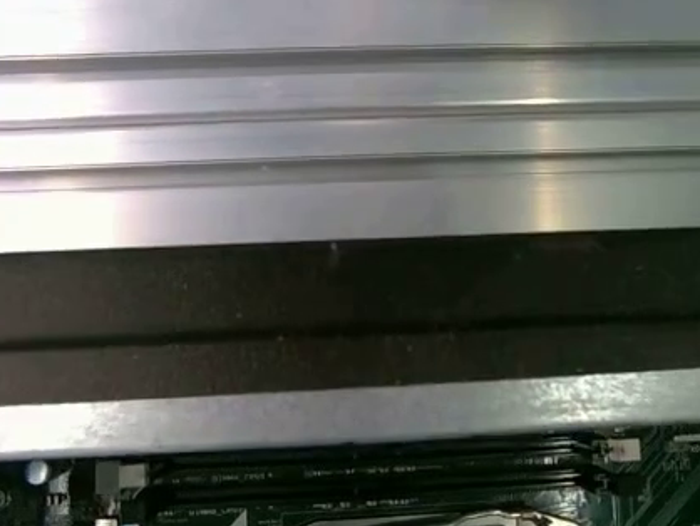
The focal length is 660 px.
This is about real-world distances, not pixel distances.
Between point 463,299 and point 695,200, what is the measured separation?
0.218 meters

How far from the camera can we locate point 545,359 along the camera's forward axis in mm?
61

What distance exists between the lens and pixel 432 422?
6.0 cm

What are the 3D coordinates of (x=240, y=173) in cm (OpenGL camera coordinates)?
(-3.9, 3.1, -23.6)

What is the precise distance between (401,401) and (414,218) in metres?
0.180

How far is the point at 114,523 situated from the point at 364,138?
151mm

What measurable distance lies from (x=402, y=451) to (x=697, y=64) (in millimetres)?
180

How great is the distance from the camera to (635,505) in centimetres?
20.6

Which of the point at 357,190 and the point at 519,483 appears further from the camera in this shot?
the point at 357,190

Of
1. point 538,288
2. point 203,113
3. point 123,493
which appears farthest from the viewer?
point 203,113

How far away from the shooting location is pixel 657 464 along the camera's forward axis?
0.683ft

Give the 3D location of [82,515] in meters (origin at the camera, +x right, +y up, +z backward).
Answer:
(-0.082, -0.077, -0.198)

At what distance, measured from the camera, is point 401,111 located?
0.790ft

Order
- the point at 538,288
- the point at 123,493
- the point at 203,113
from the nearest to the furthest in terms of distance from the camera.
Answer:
the point at 538,288
the point at 123,493
the point at 203,113

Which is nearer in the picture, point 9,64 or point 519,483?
point 519,483

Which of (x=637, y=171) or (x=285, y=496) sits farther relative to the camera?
(x=637, y=171)

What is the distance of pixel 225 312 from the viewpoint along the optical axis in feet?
0.194

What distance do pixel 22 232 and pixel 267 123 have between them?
94mm

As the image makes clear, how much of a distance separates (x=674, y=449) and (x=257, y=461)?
0.439 feet

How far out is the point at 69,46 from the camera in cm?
23.9

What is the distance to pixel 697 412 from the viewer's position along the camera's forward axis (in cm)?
6.2

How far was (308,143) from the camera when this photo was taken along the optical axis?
0.779 ft

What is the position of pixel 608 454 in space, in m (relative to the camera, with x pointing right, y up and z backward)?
(0.077, -0.057, -0.193)
